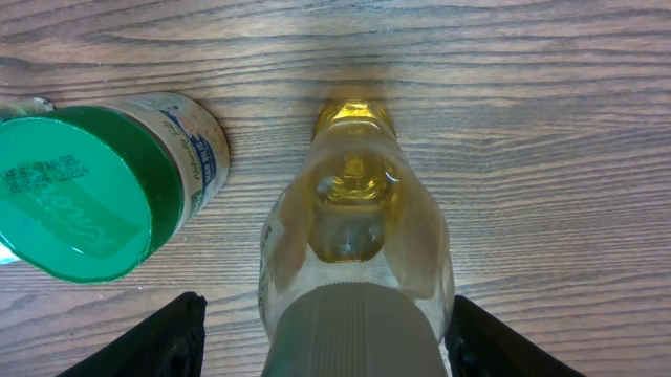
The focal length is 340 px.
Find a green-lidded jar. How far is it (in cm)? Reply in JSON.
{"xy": [115, 163], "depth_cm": 11.7}
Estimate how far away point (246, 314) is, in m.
0.24
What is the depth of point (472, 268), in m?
0.21
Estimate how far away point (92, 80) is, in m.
0.19
